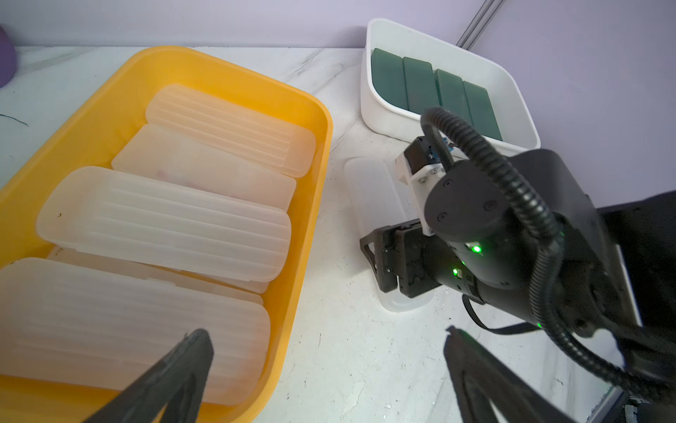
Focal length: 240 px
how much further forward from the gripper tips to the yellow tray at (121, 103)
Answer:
229 millimeters more.
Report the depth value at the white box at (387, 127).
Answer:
Depth: 412 millimeters.
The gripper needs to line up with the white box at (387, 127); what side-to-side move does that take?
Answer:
96 millimeters right, approximately.
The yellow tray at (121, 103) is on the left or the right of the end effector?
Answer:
Easy: left.
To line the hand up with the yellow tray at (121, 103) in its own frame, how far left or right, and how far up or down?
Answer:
The gripper should go 241 millimeters left and 66 millimeters up.
